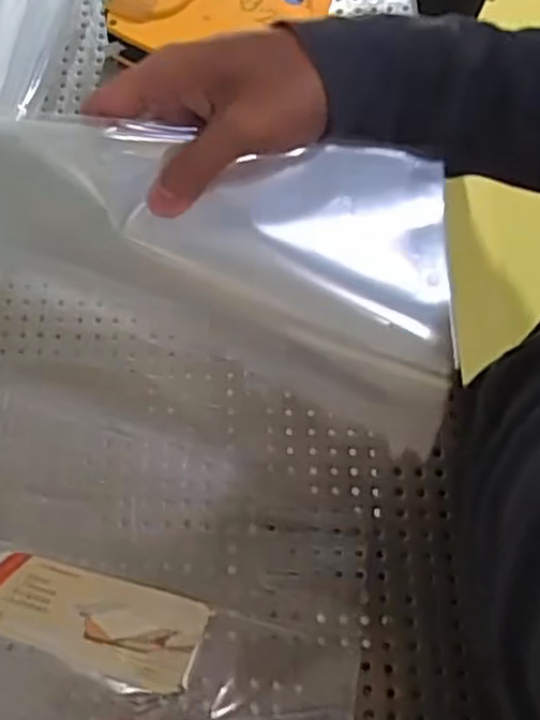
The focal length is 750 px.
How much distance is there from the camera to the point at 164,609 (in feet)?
1.50

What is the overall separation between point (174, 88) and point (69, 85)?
1.064 ft

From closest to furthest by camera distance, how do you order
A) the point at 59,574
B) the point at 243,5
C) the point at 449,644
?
the point at 59,574
the point at 449,644
the point at 243,5

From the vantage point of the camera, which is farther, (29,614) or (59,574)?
(59,574)

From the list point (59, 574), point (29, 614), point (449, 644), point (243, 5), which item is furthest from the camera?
point (243, 5)

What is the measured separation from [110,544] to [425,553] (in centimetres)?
20.4

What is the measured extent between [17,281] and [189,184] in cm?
27.3

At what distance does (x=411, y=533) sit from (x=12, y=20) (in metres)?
0.50

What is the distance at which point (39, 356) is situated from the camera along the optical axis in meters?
0.54

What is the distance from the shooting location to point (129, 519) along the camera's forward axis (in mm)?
522

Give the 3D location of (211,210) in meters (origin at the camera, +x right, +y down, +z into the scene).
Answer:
(-0.029, -0.075, 0.365)

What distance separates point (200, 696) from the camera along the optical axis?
50.7cm

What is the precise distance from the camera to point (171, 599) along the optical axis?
46.8 centimetres

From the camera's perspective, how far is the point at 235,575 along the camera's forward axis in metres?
0.53

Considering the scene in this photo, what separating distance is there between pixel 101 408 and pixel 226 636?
16.7 cm

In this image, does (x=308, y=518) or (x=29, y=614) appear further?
(x=308, y=518)

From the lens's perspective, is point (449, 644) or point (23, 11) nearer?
point (449, 644)

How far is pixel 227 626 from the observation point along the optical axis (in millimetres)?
518

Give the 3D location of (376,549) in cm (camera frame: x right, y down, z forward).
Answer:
(6.4, 11.8, 53.2)

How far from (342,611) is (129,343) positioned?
228mm

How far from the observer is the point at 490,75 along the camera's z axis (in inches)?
13.63

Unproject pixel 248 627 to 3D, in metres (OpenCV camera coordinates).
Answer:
(-0.019, 0.168, 0.520)

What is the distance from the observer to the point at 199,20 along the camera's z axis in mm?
573
